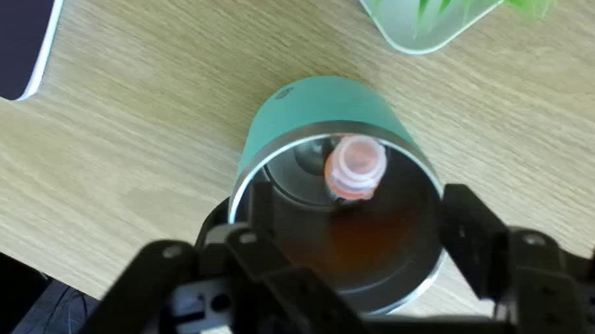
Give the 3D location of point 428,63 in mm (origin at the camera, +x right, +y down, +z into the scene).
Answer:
(74, -59, 274)

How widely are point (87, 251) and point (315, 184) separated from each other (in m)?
0.16

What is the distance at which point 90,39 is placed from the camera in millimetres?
268

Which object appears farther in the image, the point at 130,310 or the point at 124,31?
the point at 124,31

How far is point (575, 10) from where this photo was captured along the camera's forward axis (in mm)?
264

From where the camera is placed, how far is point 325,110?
0.20 meters

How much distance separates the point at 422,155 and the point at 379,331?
0.10 m

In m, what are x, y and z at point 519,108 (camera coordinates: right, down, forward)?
(0.128, -0.034, 0.284)

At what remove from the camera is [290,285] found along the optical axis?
9.7 centimetres

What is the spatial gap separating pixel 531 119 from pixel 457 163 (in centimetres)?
4.8

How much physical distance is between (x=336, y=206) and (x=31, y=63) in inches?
7.65

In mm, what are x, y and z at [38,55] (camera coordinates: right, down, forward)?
(-146, -63, 262)

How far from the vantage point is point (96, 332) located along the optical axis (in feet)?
0.29

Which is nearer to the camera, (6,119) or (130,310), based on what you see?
(130,310)

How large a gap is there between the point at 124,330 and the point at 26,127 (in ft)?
0.81

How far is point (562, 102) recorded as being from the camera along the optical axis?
28.3cm

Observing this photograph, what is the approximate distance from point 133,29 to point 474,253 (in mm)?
216

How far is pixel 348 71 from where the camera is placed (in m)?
0.28

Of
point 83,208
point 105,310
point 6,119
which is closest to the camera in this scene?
point 105,310

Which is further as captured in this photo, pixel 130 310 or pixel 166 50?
pixel 166 50

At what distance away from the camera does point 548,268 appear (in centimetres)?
11.1

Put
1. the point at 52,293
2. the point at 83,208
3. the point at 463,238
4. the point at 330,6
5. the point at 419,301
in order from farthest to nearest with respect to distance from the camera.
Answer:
the point at 52,293
the point at 419,301
the point at 83,208
the point at 330,6
the point at 463,238

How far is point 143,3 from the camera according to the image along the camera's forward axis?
0.26 m
